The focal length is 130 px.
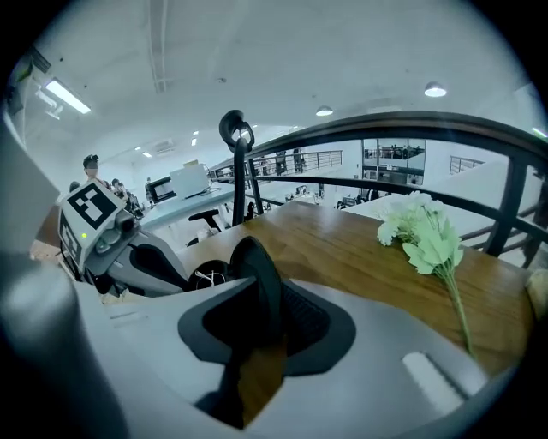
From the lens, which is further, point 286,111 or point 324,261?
point 286,111

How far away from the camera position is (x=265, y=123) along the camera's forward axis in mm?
3623

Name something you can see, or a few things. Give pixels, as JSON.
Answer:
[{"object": "lid", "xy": [258, 274]}]

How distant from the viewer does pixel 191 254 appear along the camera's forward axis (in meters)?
0.285

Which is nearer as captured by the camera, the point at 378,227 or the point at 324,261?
the point at 324,261

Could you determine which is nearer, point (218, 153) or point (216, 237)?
point (216, 237)

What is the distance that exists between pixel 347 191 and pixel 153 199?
6287 mm

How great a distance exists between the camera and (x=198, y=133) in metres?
3.251

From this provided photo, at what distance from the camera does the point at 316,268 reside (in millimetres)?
191

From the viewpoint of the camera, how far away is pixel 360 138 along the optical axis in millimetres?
348

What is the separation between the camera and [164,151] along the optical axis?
3.537 metres

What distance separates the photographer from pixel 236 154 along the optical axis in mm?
384

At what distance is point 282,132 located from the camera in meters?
4.805

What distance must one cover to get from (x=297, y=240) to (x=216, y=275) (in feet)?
0.562

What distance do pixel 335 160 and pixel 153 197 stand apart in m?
6.600

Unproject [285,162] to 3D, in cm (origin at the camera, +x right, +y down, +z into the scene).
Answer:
(48.1, -200.0, 462.1)

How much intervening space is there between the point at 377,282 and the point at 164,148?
5.766 meters

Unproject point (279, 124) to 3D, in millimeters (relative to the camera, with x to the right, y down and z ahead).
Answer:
(235, -3116, 3885)
